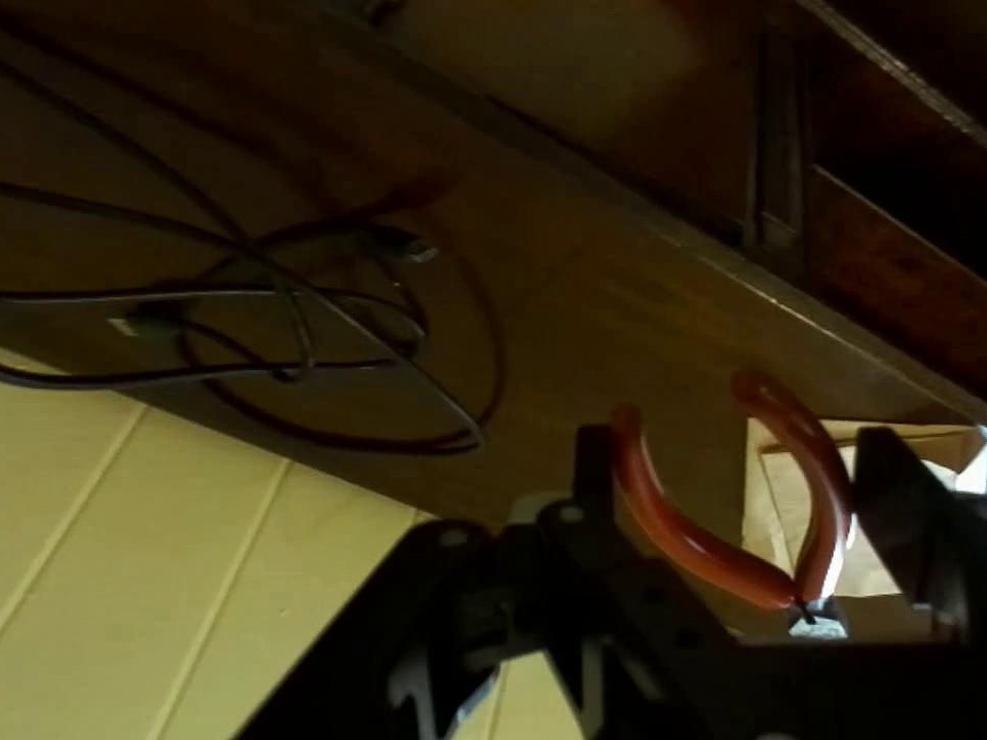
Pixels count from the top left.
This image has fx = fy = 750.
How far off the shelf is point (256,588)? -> 6 cm
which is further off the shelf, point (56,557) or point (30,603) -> point (30,603)
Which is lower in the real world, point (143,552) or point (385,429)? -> point (385,429)
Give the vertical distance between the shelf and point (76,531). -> 6 cm
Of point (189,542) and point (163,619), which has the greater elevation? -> point (163,619)
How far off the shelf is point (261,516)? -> 3 cm
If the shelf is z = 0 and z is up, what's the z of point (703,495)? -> 0 cm
